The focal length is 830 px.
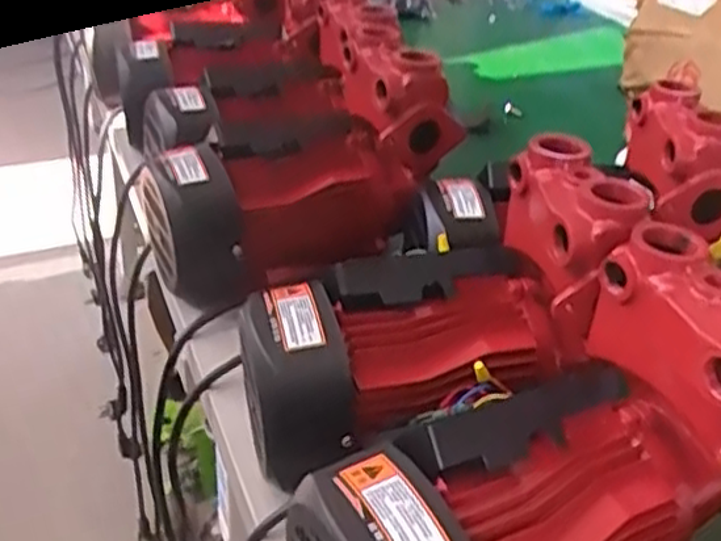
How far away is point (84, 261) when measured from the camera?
1782 millimetres

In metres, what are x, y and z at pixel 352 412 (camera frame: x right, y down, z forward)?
(-0.005, 0.085, 0.498)

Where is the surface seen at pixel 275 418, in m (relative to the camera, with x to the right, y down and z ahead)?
(-0.052, 0.089, 0.506)

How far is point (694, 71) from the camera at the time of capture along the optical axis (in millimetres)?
869

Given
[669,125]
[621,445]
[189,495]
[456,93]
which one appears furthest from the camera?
[189,495]

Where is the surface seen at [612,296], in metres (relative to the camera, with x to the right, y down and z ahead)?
(0.137, 0.014, 0.446)

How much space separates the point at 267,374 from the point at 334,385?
0.130 ft

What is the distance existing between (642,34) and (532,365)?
1.754ft

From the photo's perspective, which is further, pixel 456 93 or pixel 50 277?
pixel 50 277

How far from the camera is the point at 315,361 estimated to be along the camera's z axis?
485 mm

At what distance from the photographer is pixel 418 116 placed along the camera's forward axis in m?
0.651

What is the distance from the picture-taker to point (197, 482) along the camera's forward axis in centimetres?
148.5

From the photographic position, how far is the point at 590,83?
1.130m

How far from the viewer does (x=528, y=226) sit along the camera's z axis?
0.541 meters

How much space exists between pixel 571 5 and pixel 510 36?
5.41 inches

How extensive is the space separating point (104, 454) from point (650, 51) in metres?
0.996

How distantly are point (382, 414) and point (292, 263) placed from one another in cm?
22.8

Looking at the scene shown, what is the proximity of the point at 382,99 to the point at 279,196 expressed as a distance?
110 mm

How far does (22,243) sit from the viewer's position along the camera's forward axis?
2555mm

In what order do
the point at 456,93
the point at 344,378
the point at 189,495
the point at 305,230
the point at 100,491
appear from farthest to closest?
the point at 189,495, the point at 100,491, the point at 456,93, the point at 305,230, the point at 344,378

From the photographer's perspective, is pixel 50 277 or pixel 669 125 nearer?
pixel 669 125

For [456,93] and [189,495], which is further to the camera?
[189,495]

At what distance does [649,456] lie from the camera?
0.433 meters
